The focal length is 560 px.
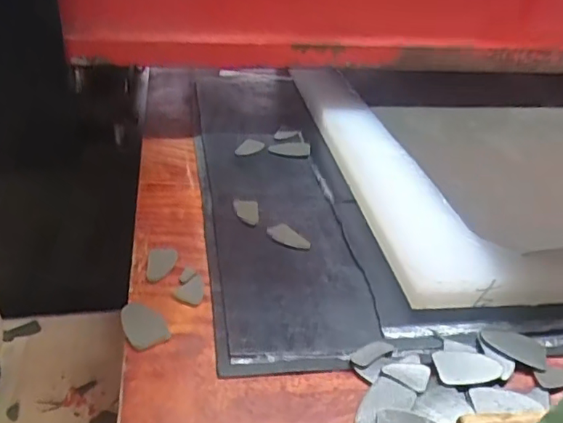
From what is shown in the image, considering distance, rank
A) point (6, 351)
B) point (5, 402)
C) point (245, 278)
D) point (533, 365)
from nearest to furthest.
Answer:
point (533, 365) → point (245, 278) → point (5, 402) → point (6, 351)

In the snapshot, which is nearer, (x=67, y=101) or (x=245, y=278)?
(x=245, y=278)

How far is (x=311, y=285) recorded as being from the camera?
45.4 centimetres

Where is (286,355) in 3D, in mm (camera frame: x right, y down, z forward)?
(3, 99, 386)

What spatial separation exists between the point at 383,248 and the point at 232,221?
0.467ft

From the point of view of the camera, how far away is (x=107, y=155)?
0.687m

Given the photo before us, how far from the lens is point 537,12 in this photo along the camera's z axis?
70.0 centimetres

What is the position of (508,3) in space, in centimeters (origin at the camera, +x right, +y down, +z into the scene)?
(25.8, -23.6, 64.5)

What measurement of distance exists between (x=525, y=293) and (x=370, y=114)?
32.4 centimetres

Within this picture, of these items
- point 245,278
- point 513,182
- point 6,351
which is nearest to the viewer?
point 245,278

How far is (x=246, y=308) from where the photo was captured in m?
0.424

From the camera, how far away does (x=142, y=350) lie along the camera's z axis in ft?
1.258

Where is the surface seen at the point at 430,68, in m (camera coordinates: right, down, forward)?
(0.185, -0.177, 0.704)

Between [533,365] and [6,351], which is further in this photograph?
[6,351]

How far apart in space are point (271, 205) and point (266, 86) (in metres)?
0.403

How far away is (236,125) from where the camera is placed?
777 mm

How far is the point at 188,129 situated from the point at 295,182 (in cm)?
23.8

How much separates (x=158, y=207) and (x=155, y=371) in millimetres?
212

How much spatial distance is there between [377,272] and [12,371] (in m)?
0.497

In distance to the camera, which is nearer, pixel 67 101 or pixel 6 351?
pixel 67 101

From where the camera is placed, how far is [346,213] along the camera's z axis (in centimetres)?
55.5

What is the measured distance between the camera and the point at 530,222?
590mm

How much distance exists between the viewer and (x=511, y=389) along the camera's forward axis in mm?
380
